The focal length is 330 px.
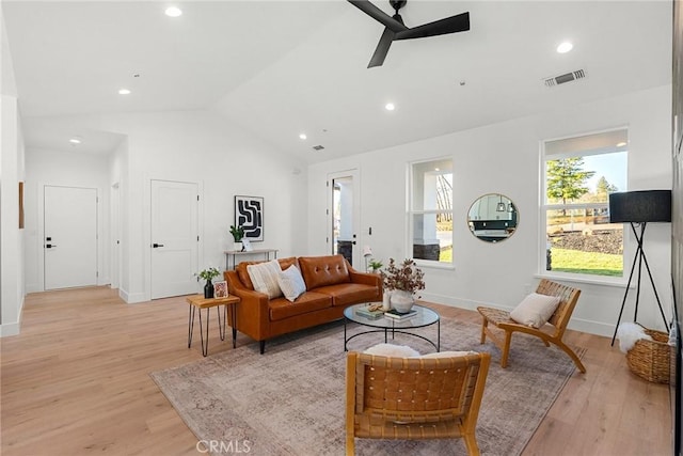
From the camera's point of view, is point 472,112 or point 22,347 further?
point 472,112

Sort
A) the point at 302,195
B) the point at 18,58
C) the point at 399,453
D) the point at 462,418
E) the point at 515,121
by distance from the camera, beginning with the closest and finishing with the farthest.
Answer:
the point at 462,418 < the point at 399,453 < the point at 18,58 < the point at 515,121 < the point at 302,195

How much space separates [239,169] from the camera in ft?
21.9

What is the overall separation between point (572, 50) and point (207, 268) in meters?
6.23

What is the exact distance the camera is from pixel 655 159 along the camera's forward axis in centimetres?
342

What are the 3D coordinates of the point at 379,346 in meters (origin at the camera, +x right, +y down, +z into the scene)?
(0.22, 0.70, 1.93)

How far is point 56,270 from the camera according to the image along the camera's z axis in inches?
248

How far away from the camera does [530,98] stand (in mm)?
4000

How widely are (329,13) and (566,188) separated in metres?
3.52

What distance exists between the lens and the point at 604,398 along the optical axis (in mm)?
2439

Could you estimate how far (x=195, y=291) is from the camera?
6133mm

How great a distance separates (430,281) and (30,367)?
16.4ft

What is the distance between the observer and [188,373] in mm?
2807

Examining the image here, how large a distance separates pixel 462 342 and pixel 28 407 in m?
3.74

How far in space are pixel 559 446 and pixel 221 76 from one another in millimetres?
5195

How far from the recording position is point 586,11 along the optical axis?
9.07 feet

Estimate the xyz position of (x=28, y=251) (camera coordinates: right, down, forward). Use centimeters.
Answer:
(-572, 43, 599)

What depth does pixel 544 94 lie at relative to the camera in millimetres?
3885

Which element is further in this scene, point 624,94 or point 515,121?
point 515,121

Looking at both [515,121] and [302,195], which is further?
[302,195]

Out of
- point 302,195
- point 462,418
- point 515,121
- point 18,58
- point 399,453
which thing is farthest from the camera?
point 302,195

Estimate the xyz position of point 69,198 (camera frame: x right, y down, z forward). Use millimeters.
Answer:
(-5315, -585, 6418)

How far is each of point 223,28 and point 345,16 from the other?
125 centimetres
